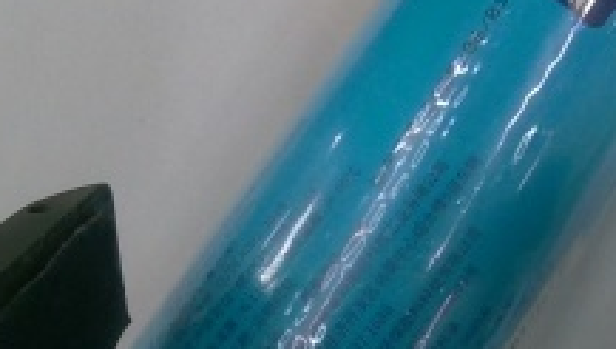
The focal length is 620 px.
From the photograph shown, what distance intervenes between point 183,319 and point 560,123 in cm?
6.7

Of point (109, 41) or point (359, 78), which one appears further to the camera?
point (109, 41)

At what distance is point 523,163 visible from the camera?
0.311ft

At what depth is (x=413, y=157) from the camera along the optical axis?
0.10 metres

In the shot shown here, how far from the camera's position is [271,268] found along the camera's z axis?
0.10m

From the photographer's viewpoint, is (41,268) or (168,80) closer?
(41,268)

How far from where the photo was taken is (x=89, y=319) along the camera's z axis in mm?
84

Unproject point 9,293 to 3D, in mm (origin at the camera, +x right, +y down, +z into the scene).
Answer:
(-32, 13, 69)

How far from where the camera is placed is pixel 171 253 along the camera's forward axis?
157 millimetres

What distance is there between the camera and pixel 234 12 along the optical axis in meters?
0.17

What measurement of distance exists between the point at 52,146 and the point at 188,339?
90 mm

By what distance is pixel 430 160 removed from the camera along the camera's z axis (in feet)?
0.31

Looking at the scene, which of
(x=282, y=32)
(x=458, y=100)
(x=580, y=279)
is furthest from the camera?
(x=282, y=32)

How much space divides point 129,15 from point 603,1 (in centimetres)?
12.4

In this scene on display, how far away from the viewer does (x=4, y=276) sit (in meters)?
0.07

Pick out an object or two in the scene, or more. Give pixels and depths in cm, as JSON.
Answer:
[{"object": "roll", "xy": [424, 197], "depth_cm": 9.4}]

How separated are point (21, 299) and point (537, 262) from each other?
7.6 cm

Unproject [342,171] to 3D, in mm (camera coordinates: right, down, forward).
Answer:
(6, 0, 98)
